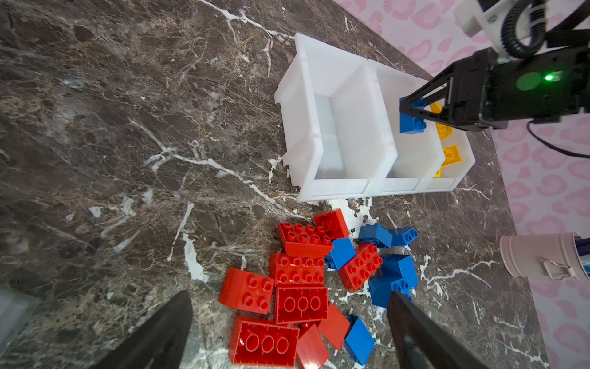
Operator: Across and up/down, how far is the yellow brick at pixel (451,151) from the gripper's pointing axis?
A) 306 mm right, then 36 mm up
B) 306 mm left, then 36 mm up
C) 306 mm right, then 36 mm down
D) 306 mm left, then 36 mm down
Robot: C) 306 mm right, then 36 mm down
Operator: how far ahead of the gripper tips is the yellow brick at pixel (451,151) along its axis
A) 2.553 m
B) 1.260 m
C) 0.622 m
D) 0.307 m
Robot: D) 0.307 m
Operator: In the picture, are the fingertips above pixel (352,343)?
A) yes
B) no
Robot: A) yes
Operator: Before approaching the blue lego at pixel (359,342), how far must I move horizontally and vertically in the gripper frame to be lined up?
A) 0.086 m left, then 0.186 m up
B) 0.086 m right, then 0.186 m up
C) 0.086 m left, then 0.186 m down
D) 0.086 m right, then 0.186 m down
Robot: D) 0.086 m right, then 0.186 m down
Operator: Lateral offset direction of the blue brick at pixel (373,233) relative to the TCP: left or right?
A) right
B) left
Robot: A) right
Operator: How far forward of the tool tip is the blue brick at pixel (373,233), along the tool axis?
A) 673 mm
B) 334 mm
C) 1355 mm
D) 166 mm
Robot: D) 166 mm
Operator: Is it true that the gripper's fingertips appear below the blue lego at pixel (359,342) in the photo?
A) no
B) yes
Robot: A) no
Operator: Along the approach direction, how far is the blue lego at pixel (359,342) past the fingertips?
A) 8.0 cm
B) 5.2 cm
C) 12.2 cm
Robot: A) 8.0 cm
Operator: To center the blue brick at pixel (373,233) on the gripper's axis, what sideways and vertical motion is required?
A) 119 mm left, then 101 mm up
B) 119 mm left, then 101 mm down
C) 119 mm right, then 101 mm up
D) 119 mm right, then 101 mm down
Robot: D) 119 mm right, then 101 mm down
